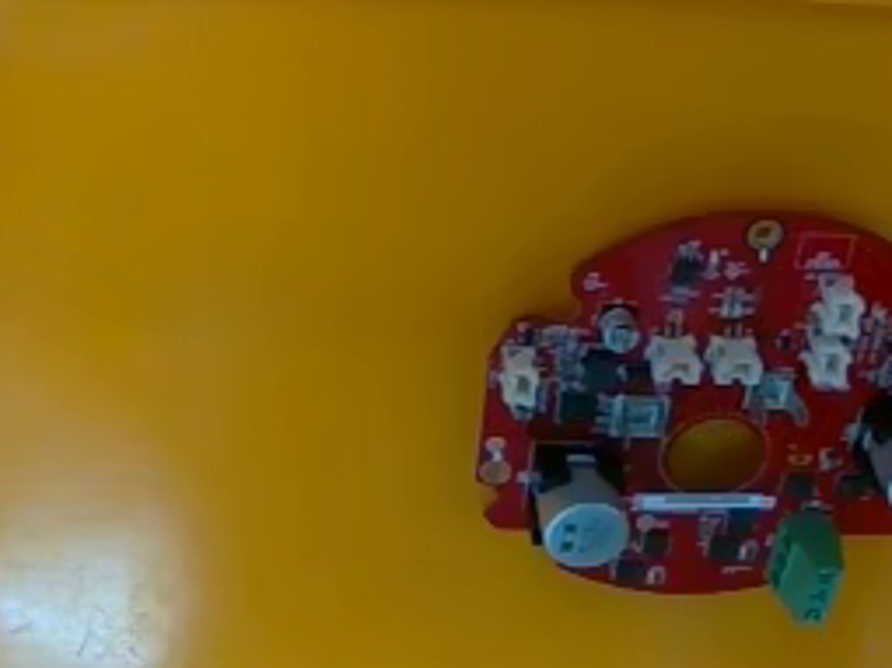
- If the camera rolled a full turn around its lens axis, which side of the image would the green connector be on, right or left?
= right
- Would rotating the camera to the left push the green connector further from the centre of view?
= yes
